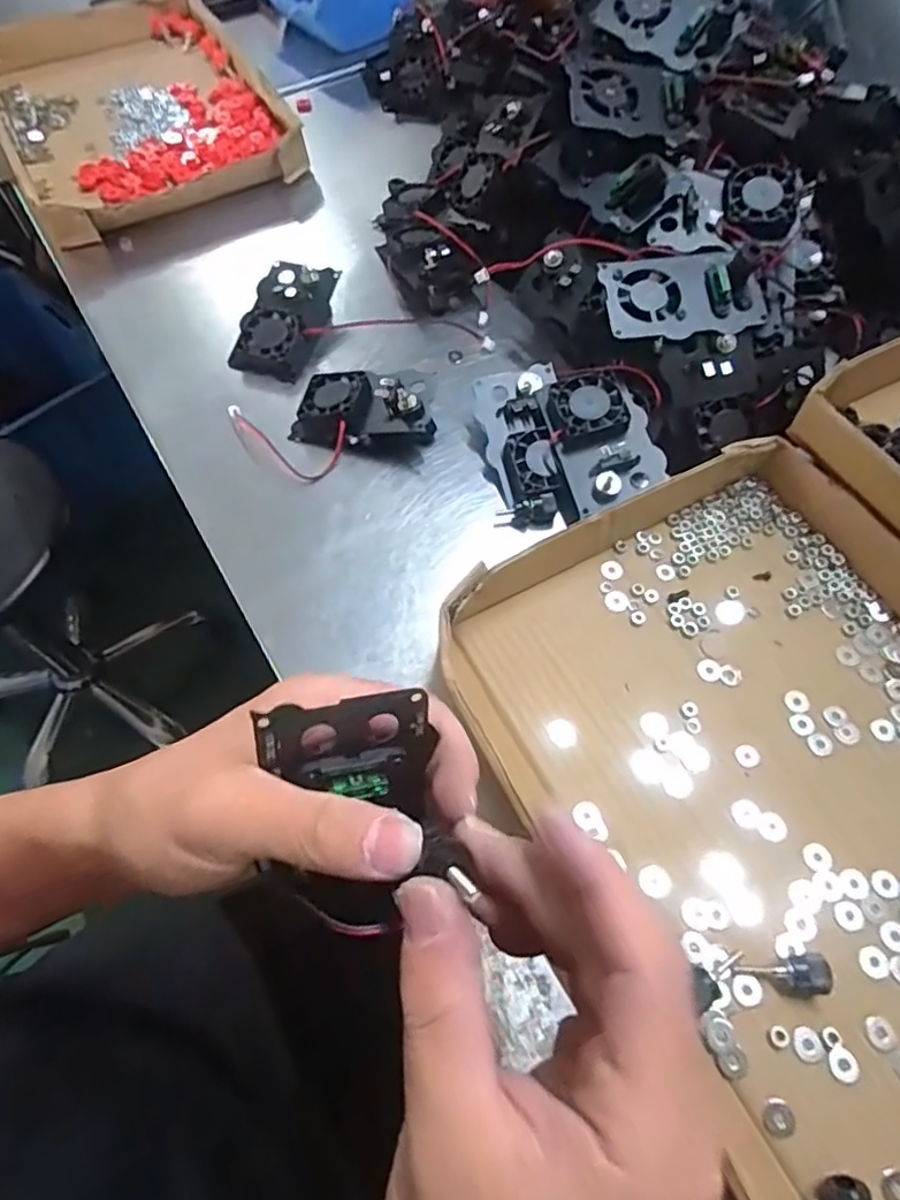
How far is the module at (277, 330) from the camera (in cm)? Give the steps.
Endpoints: (304, 265), (268, 377)
Actual size ~ 8.3 cm
Size in the image = sqrt((304 - 268)**2 + (377 - 265)**2) = 118 px
Focal length ~ 670 px
Distance from the camera = focal length * actual size / size in the image = 670 * 8.3 / 118 = 47.1 cm
